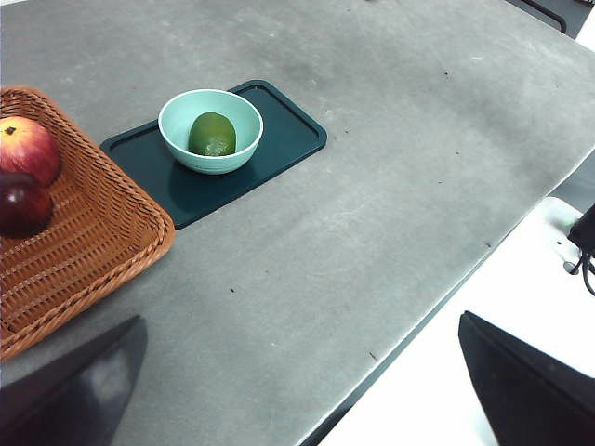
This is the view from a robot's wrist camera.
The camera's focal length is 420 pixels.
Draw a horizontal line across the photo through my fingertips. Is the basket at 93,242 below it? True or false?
False.

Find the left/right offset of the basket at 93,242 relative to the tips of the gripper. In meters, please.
Roughly 0.221 meters left for the basket at 93,242.

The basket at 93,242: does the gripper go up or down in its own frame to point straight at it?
It's down in the gripper's frame.

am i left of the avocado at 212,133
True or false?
false

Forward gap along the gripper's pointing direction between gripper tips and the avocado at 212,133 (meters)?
Something like 0.411 meters.

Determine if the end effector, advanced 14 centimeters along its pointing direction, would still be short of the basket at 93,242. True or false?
true

